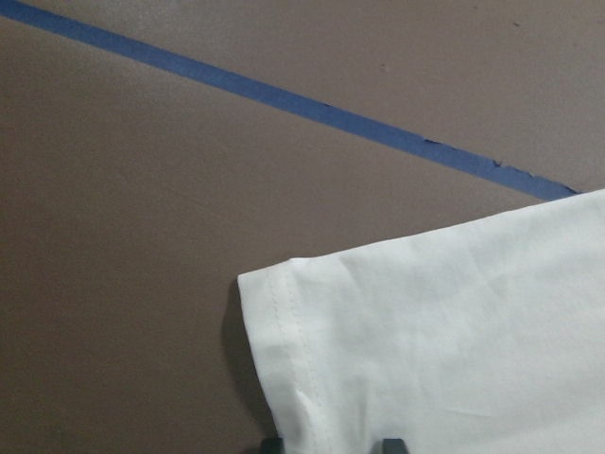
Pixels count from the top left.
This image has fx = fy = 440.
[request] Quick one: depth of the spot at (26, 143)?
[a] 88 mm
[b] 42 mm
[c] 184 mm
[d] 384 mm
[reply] c
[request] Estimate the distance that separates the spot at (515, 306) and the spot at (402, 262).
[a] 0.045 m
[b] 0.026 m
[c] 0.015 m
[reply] a
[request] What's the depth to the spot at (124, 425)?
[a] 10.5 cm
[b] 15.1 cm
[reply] b
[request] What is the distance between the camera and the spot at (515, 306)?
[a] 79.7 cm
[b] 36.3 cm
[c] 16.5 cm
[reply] c
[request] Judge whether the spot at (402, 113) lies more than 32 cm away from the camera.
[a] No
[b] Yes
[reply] a
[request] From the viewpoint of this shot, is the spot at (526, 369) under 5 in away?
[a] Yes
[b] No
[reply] b
